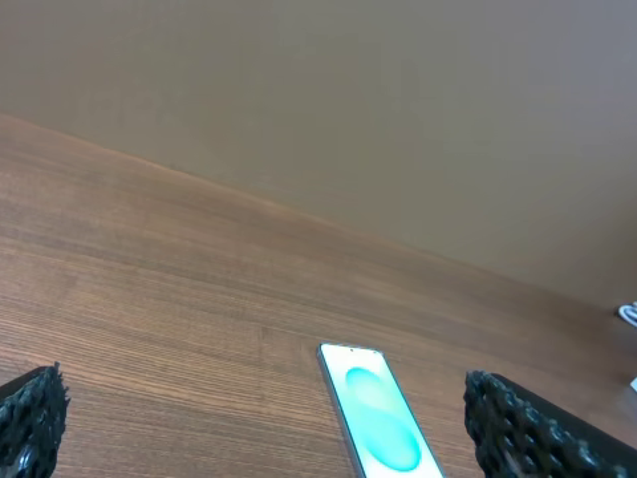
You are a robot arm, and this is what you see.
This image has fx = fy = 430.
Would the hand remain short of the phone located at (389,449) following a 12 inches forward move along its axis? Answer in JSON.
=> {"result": false}
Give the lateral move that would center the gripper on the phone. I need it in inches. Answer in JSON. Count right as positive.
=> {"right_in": 3.5}
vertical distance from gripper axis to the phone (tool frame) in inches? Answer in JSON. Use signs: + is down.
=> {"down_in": 8.3}
